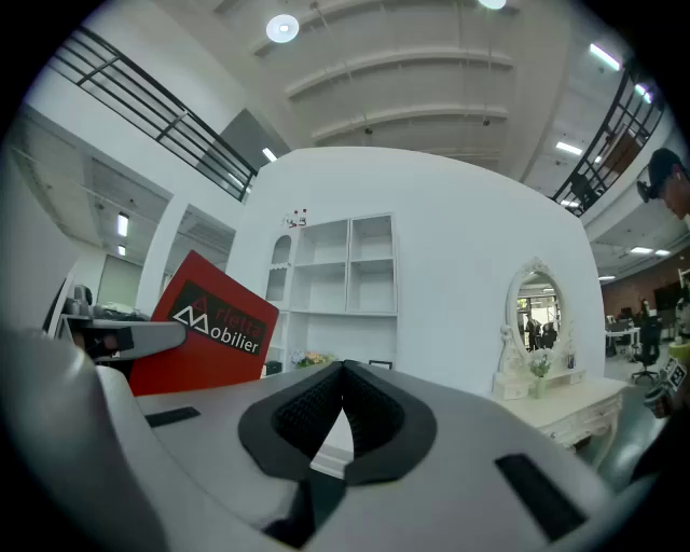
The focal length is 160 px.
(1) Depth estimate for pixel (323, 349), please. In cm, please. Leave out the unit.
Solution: 115.3
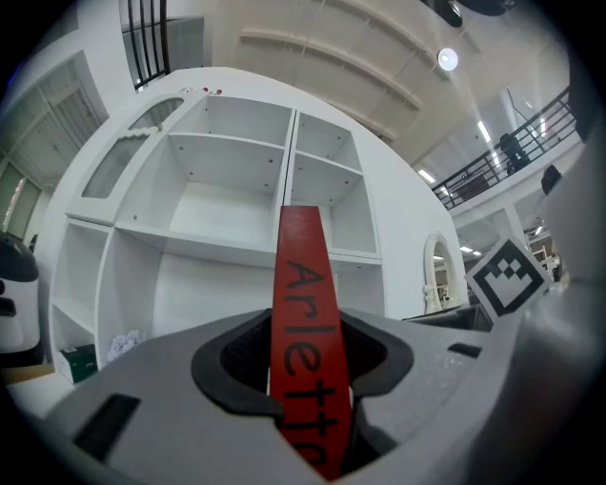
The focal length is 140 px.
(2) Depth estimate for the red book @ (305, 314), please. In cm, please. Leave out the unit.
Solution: 9.5
